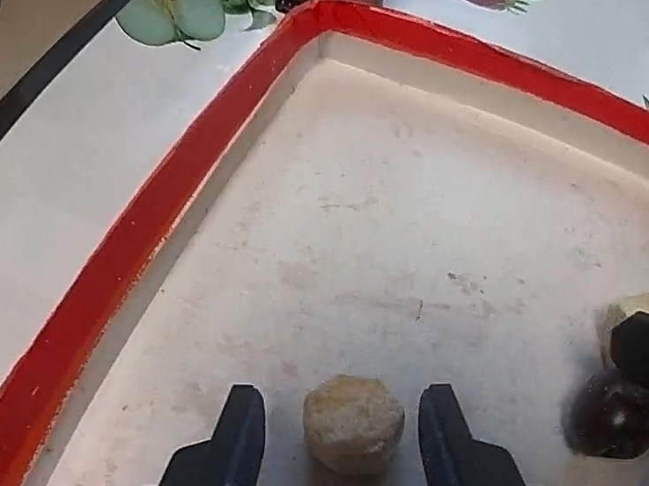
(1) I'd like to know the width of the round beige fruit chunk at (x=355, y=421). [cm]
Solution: Around 2.4cm across.
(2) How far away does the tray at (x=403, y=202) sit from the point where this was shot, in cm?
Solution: Roughly 18.7cm.
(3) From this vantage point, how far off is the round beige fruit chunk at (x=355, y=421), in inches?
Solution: The camera is 5.0in from the round beige fruit chunk at (x=355, y=421).
